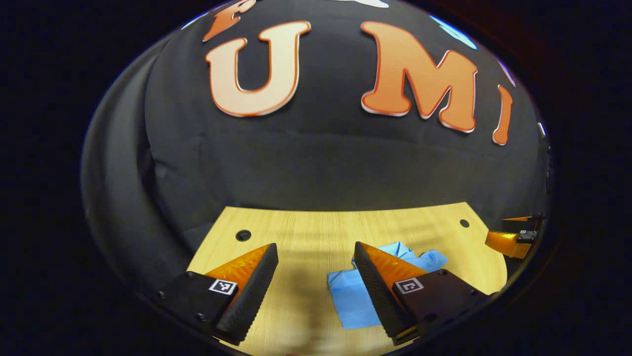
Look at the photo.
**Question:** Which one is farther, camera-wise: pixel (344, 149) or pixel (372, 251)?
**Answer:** Pixel (344, 149) is further away.

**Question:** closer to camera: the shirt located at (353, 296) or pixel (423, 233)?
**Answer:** That would be the shirt located at (353, 296).

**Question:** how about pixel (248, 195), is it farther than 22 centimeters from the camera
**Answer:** yes

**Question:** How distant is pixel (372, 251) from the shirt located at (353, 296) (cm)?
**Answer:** Approximately 29.7 centimeters.

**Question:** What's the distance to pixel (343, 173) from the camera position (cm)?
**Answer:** Pixel (343, 173) sits about 41.5 centimeters away.

